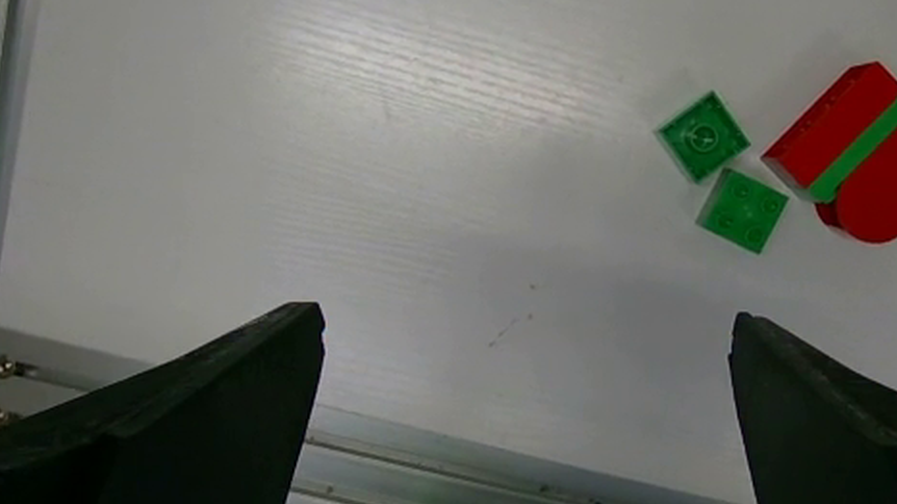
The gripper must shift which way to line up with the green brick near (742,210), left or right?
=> right
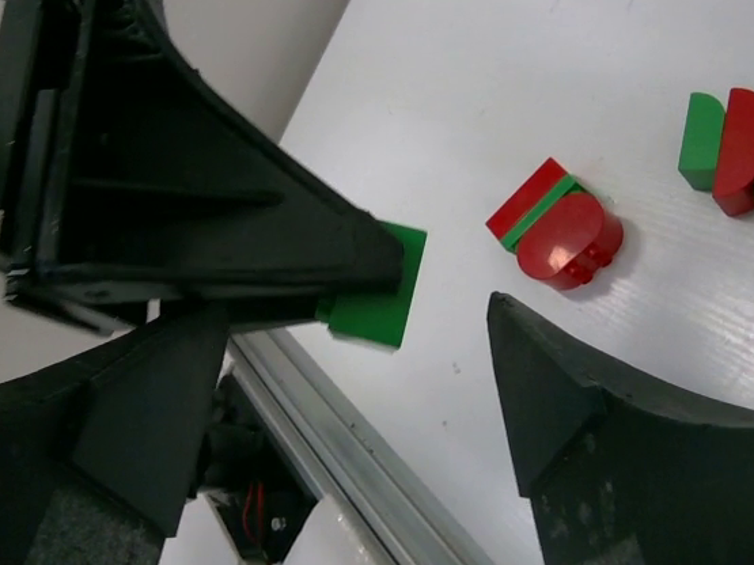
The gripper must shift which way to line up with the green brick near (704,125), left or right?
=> right
